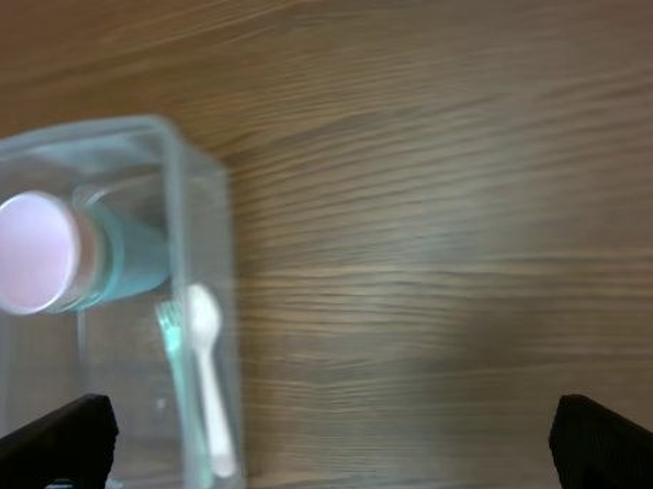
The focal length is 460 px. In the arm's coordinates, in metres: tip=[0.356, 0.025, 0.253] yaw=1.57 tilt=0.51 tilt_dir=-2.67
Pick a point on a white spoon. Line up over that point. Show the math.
White spoon: at (203, 304)
Going straight down, the gripper lands at: (414, 308)
Offset right in the image ≈ -0.178 m
Offset up in the image ≈ -0.002 m
Image right, in the arm's axes = (cos(yaw), sin(yaw)) = (cos(1.57), sin(1.57)) = (0.001, 1.000)
Image up, in the arm's axes = (-sin(yaw), cos(yaw)) = (-1.000, 0.001)
Move = offset right * image right + offset up * image up = -0.178 * (0.001, 1.000) + (-0.002) * (-1.000, 0.001) = (0.002, -0.178) m
Goal = tip + move = (0.356, 0.025) + (0.002, -0.178) = (0.358, -0.153) m
Distance to move = sqrt(0.002^2 + (-0.178)^2) = 0.178 m
Lined up already (within 0.02 m)? 0.178 >= 0.02, so no
